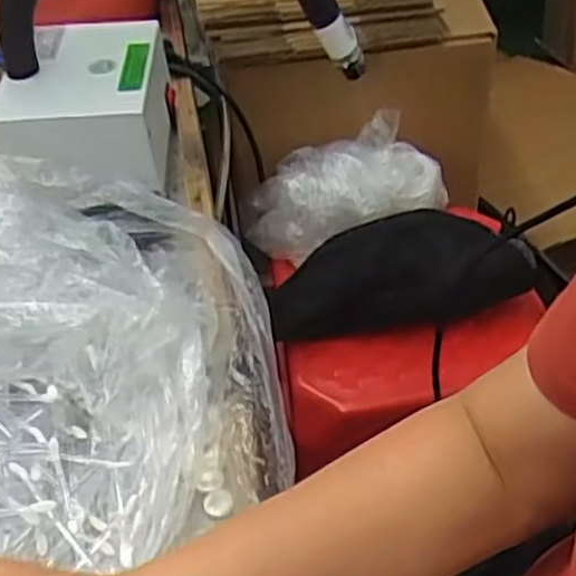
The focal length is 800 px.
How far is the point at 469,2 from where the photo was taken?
2.869 feet

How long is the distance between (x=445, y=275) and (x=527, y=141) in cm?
69.3

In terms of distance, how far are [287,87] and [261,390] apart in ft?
1.463

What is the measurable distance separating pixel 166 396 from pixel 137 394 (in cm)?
1.9

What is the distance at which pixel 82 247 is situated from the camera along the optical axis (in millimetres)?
542

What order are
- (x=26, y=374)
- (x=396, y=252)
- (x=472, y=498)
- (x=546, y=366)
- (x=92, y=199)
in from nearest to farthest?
(x=546, y=366), (x=472, y=498), (x=26, y=374), (x=92, y=199), (x=396, y=252)

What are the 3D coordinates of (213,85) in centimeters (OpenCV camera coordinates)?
(-7.9, -21.8, 87.5)

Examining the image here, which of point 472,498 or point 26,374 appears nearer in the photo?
point 472,498

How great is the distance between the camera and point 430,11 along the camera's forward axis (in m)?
0.858

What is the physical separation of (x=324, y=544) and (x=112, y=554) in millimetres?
172

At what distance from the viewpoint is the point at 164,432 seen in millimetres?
548

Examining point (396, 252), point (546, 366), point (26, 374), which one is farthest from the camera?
point (396, 252)

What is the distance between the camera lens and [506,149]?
136.0cm

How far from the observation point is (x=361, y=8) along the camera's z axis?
845 millimetres

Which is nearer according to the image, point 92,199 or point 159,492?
point 159,492

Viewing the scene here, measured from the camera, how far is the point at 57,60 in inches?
29.00

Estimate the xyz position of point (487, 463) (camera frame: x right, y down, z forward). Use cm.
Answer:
(10.2, 9.0, 40.4)

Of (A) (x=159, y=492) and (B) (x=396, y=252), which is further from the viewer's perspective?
(B) (x=396, y=252)

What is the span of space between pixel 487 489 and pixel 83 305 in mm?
272

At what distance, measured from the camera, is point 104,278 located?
539 mm

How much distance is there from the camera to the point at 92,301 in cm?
52.1

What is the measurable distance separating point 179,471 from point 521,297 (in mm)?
431

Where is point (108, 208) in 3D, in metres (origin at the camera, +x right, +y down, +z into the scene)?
(-0.142, -0.063, 0.652)
